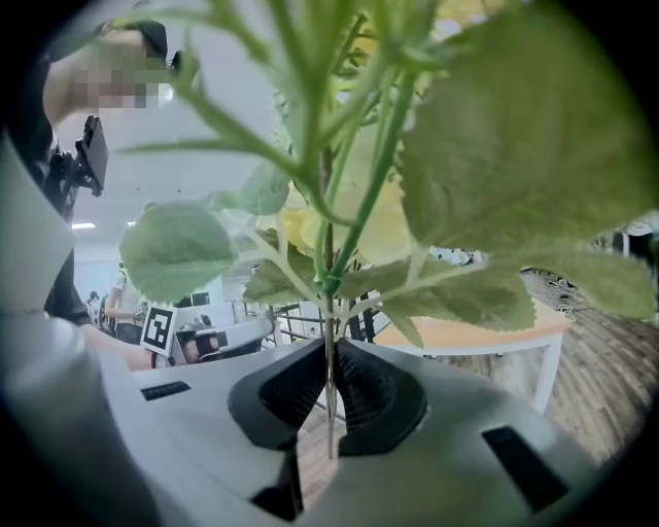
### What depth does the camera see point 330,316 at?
Approximately 9.7 cm

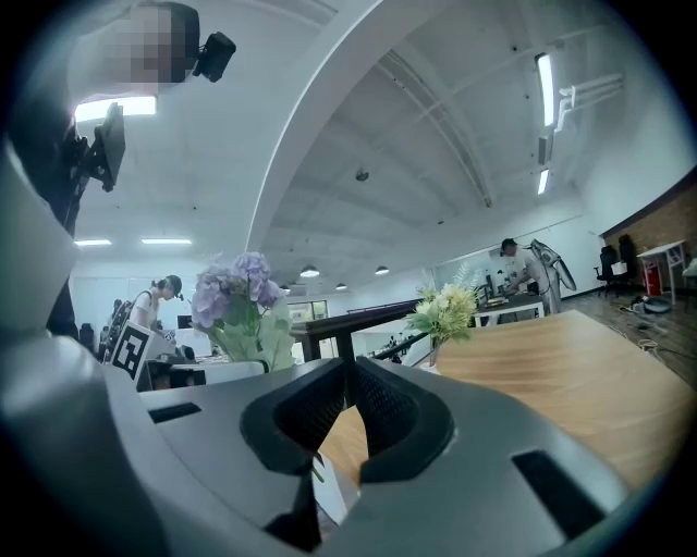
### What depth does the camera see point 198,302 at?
Approximately 14.4 cm

